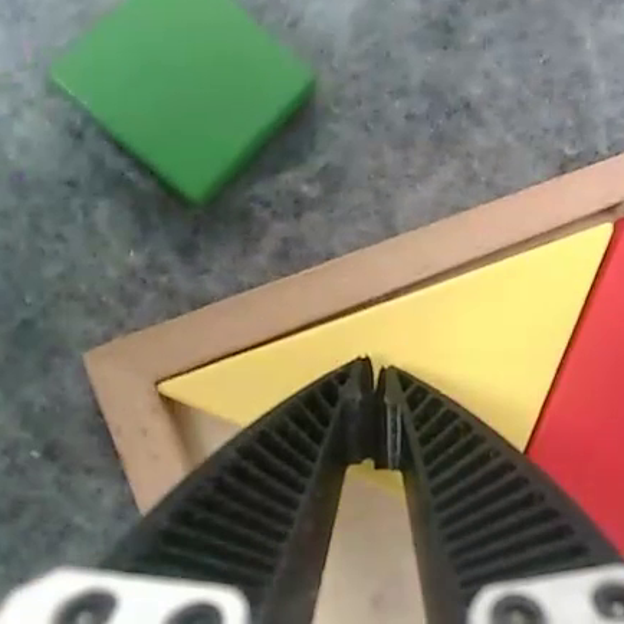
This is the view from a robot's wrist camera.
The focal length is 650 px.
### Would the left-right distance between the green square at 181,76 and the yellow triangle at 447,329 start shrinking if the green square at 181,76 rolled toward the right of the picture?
Yes

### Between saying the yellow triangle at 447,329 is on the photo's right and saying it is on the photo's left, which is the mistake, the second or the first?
The second

